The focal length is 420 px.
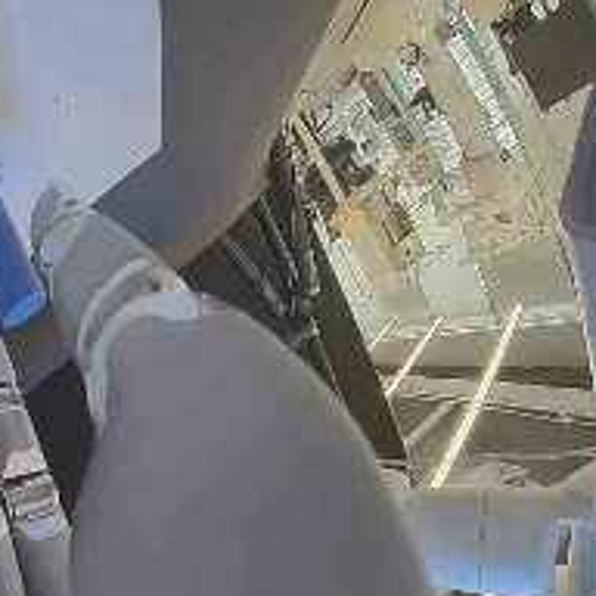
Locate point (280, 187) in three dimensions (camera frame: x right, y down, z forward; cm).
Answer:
(-2.2, -13.4, 66.1)

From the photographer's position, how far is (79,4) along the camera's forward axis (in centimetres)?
10.2

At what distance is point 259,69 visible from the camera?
256mm

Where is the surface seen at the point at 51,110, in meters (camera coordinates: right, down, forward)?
(-0.079, -0.056, 0.125)

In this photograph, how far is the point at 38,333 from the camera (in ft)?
1.149

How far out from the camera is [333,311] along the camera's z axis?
1476 mm

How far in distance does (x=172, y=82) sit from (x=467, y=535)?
43.2 centimetres

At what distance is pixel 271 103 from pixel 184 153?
89 mm

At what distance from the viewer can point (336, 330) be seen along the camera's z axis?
1.474 metres

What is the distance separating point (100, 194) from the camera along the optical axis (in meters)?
0.212

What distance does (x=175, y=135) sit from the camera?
9.22 inches

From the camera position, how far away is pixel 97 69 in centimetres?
13.1

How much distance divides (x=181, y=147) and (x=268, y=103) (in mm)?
93

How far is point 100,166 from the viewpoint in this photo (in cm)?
18.7

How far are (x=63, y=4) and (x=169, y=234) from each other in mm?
318

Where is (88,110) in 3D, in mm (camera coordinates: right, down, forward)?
(-75, -61, 145)

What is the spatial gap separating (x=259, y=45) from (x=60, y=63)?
135 millimetres

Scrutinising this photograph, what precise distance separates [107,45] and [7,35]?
0.043 m
